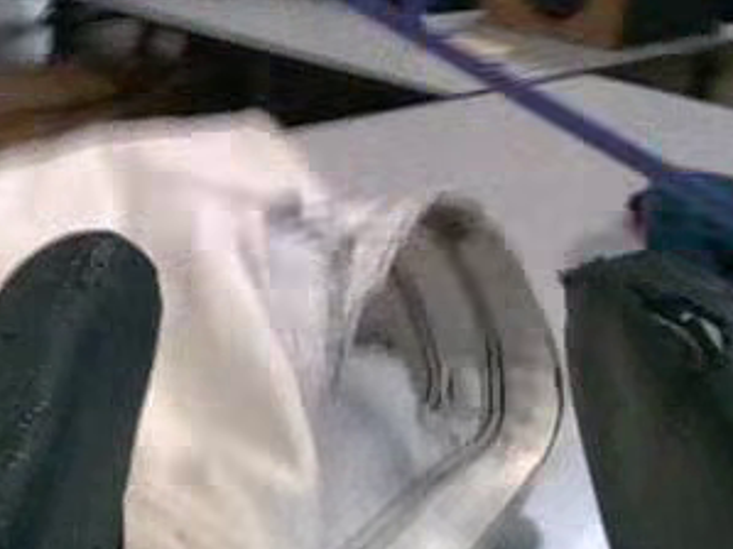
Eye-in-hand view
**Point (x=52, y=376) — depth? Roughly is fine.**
The camera's distance to point (x=52, y=376) comes out to 72 mm.

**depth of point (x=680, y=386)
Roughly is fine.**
Along the camera's viewing axis, point (x=680, y=386) is 79 mm out.

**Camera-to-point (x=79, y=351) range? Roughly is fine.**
Point (x=79, y=351) sits 76 mm from the camera.

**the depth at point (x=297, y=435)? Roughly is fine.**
Relative to the camera, point (x=297, y=435) sits at a depth of 292 mm.

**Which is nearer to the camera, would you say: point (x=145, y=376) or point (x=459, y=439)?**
Between point (x=459, y=439) and point (x=145, y=376), the nearer to the camera turns out to be point (x=145, y=376).

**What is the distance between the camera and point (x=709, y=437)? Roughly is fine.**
Measured from the camera, point (x=709, y=437) is 74 mm away.

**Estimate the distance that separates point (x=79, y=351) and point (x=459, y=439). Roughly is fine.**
distance from point (x=79, y=351) to point (x=459, y=439) is roughly 343 mm

